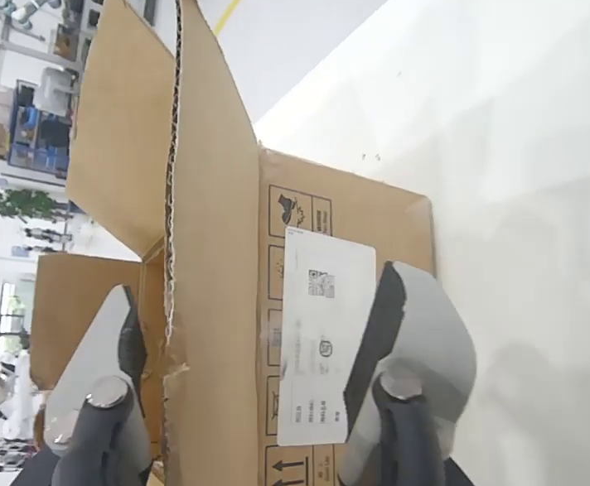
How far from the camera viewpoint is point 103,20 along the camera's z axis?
22.3cm

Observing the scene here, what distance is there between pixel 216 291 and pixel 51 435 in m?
0.086

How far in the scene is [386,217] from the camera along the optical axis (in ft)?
0.973

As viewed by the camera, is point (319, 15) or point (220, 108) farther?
point (319, 15)

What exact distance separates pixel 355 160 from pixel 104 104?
238 millimetres

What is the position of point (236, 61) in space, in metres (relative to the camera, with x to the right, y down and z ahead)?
(-0.340, -1.027, 2.329)

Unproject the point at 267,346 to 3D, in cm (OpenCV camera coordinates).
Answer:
(-1.6, 5.8, 21.9)

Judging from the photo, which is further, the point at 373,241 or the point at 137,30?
the point at 373,241

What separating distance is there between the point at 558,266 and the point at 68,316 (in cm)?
40.5

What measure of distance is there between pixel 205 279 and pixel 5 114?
6038mm

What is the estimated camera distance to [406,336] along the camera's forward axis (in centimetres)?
9.6

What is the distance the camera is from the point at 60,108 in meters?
4.659

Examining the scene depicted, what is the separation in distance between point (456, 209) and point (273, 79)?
1.792 meters

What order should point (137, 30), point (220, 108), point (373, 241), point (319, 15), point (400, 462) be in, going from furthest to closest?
point (319, 15) → point (373, 241) → point (137, 30) → point (220, 108) → point (400, 462)

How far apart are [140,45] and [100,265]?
24.2cm

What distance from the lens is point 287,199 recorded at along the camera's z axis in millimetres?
249

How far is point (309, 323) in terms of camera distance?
0.240 metres

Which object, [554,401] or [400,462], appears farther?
[554,401]

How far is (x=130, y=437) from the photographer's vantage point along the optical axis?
0.079 meters

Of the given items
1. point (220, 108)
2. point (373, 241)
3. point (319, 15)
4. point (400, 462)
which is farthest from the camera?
point (319, 15)

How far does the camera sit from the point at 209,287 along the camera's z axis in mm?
149

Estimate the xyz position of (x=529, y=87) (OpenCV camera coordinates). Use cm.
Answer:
(15.3, -10.2, 27.7)

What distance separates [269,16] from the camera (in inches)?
80.73
